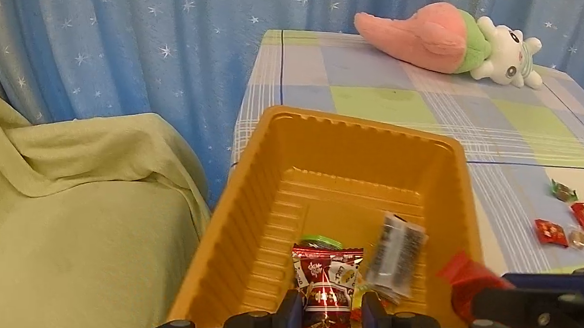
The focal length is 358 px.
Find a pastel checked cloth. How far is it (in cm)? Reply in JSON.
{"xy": [510, 124], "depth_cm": 53.0}
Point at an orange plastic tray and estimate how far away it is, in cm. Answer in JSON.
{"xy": [246, 205], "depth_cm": 29.7}
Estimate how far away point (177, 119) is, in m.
0.873
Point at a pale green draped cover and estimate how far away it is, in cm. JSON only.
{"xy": [54, 219], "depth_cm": 69.7}
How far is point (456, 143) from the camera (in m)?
0.362
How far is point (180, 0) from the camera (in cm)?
65.0
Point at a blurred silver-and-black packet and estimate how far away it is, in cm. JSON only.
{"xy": [398, 258], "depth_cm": 30.5}
